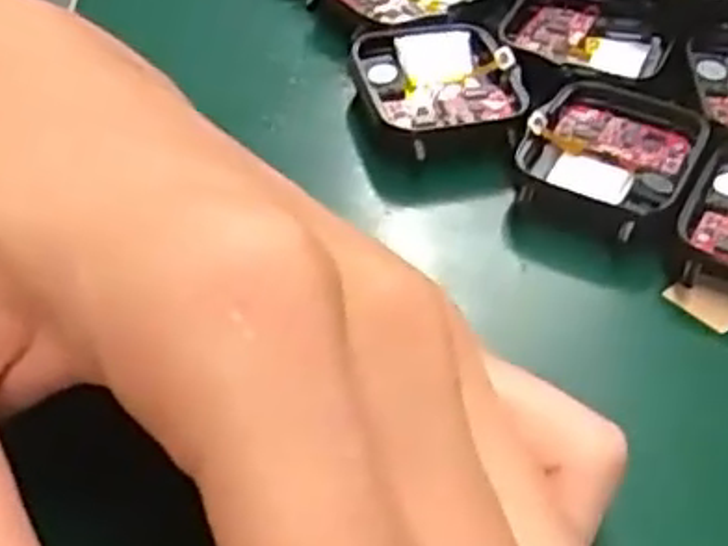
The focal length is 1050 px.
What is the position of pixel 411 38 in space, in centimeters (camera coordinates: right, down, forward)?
(1.2, -5.8, 26.3)

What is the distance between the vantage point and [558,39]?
10.70 inches

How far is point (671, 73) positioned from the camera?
0.850ft

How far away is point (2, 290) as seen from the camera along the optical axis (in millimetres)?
135

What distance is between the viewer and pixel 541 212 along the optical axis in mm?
225

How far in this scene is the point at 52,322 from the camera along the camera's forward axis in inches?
5.17

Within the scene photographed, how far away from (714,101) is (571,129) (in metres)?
0.039

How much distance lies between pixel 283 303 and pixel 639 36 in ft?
0.613

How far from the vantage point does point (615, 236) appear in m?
0.218

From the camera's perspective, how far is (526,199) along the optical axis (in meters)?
0.226

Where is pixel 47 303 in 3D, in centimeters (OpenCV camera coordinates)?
(-3.9, 0.4, 13.2)

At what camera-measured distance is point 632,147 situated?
0.237m

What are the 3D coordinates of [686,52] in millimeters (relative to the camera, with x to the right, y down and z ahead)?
(82, -56, 264)

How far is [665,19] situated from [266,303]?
0.630 ft

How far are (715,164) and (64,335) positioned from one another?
15.2 centimetres

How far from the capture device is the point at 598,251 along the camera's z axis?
22.2 cm
